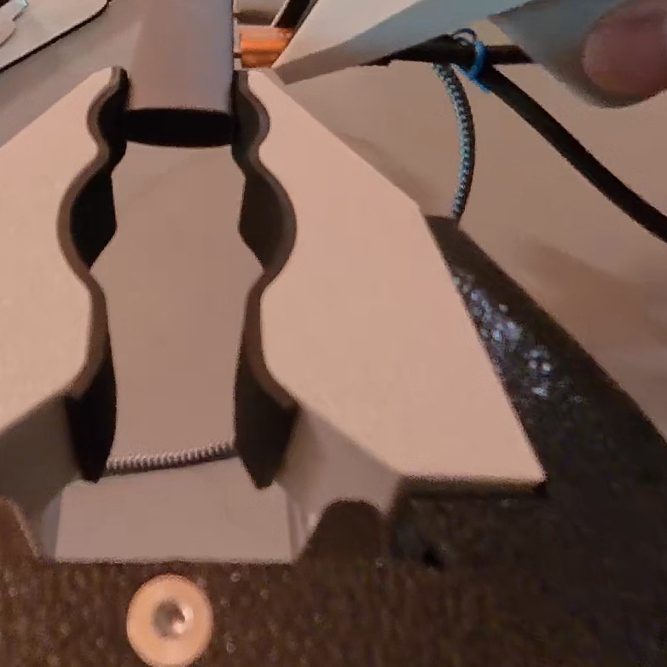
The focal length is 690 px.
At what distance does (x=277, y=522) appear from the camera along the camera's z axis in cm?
19.2

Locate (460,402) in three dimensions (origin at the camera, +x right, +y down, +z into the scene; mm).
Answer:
(12, 6, 80)

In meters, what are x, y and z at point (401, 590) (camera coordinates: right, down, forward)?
(0.004, 0.018, 0.061)

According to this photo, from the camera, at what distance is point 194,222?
27.8 cm

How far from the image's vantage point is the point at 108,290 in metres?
0.264

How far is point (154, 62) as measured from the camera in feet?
0.407

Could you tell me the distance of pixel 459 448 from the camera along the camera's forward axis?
0.076 meters

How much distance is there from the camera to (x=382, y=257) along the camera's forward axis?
93 mm

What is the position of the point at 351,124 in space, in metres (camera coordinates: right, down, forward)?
(0.008, -0.093, 0.298)

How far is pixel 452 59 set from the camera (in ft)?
0.478

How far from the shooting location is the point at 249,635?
0.186 feet

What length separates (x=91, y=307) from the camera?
0.078m
